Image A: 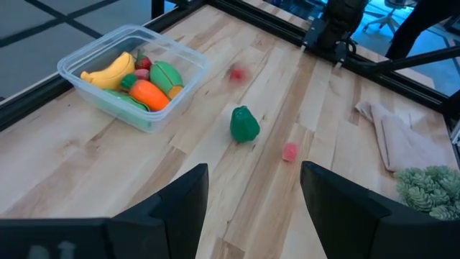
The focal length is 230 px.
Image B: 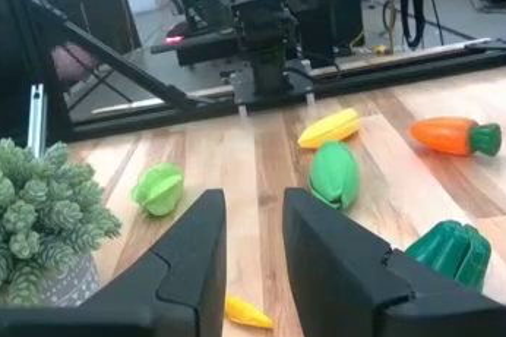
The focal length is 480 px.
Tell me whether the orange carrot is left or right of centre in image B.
right
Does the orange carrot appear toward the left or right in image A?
left
